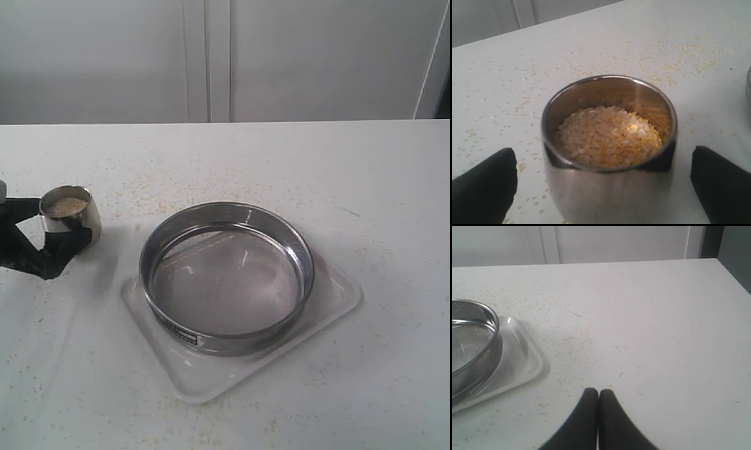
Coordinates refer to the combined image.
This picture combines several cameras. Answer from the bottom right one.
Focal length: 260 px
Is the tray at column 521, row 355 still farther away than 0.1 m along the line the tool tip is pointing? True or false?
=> True.
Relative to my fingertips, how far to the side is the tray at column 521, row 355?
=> Left 12 cm.
